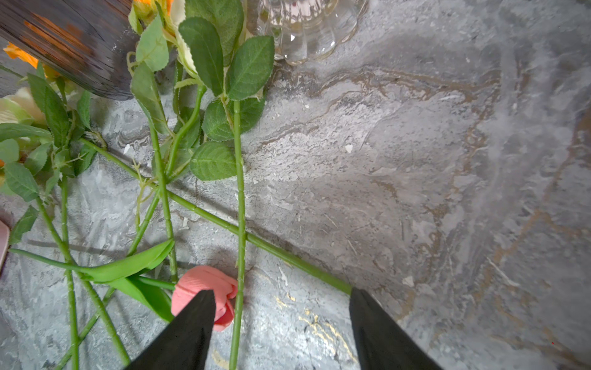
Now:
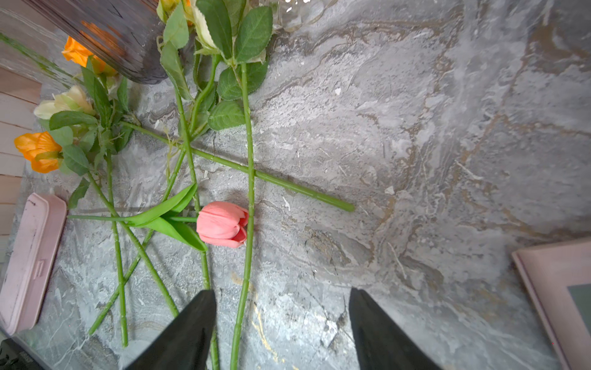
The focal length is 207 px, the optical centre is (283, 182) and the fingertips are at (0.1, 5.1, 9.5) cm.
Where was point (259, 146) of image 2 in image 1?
[251, 199]
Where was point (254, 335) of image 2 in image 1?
out of view
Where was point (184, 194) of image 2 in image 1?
[158, 252]
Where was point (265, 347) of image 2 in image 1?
out of view
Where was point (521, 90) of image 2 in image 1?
[567, 187]
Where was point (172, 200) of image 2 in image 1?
[142, 259]
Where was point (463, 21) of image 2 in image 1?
[500, 90]
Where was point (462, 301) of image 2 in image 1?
out of view
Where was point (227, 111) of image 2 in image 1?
[214, 156]
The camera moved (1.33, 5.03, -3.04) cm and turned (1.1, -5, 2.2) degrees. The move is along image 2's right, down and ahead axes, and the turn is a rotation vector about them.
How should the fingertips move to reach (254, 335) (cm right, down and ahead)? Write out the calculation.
Same point in image 1: out of view, so can't triangulate
Depth by eye: about 17.8 cm
Right of the camera: about -2.5 cm
Down from the camera: about 12.3 cm
Offset = (right, down, depth) - fingertips = (-2.5, 12.3, 17.8) - (0.1, 5.1, 9.5) = (-2.6, 7.2, 8.3) cm
Between the fingers? no
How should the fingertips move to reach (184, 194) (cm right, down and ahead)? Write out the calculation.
Same point in image 1: (158, 252)
Lens distortion: small
With the camera's turn undone = (158, 252) rotated by (-1.1, 5, -2.2) degrees = (183, 257)
Disparity in y = 257 - 194 = 63 px
Pixels from centre = 257 - 182 = 75 px
Depth = (focal length * move down - pixels from centre * move ahead) / disparity = (207 * 5.03 - 75 * (-3.04)) / 63 = (1041.21 - (-228)) / 63 = 1269.21 / 63 = 20.1 cm
Right of the camera = (x - centre x) * depth / focal length = (184 - 283) * 20.1 / 207 = -9.6 cm
Down from the camera = (y - centre y) * depth / focal length = (194 - 182) * 20.1 / 207 = 1.2 cm
Offset = (right, down, depth) - fingertips = (-9.6, 1.2, 20.1) - (0.1, 5.1, 9.5) = (-9.7, -3.9, 10.6) cm
Between the fingers? no
